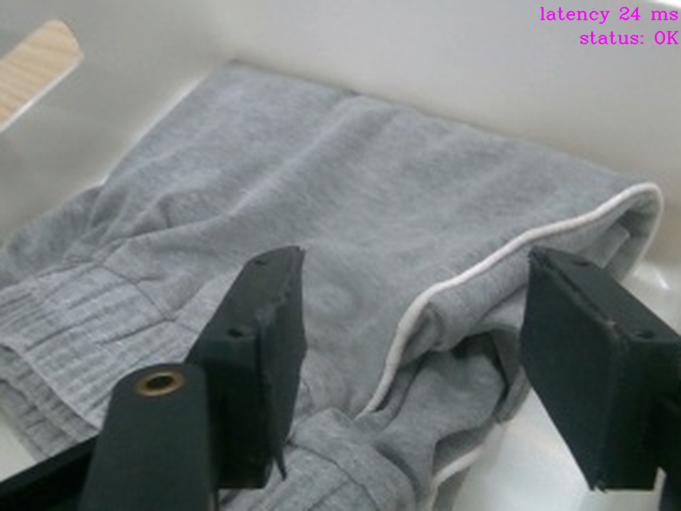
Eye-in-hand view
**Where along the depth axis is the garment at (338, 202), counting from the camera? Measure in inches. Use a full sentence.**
The picture puts the garment at (338, 202) at a depth of 8.1 in.

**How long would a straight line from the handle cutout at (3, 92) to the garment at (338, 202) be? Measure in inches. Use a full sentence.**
As the crow flies, the handle cutout at (3, 92) to the garment at (338, 202) is 9.5 in.

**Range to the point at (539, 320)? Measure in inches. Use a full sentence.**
From the viewpoint of this photo, the point at (539, 320) is 3.6 in away.

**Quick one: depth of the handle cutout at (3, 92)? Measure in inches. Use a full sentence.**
Seen from the camera, the handle cutout at (3, 92) lies at a depth of 12.6 in.

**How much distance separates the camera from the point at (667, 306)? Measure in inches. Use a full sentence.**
By my estimate, the point at (667, 306) is 7.6 in from the camera.

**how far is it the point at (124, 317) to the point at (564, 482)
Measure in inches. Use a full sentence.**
The 3D distance between the point at (124, 317) and the point at (564, 482) comes to 6.2 in.

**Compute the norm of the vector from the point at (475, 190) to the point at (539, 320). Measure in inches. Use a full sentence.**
A straight line from the point at (475, 190) to the point at (539, 320) would be 3.9 in long.

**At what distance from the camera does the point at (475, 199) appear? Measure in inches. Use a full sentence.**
The distance from the camera to the point at (475, 199) is 7.1 in.

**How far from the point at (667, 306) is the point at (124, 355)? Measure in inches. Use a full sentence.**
The distance separating the point at (124, 355) and the point at (667, 306) is roughly 7.6 in.

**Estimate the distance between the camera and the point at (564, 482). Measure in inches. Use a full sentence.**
From where the picture was taken, the point at (564, 482) is about 6.8 in away.

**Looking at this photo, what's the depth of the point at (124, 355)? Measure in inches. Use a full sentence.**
The camera sees the point at (124, 355) at a depth of 6.9 in.

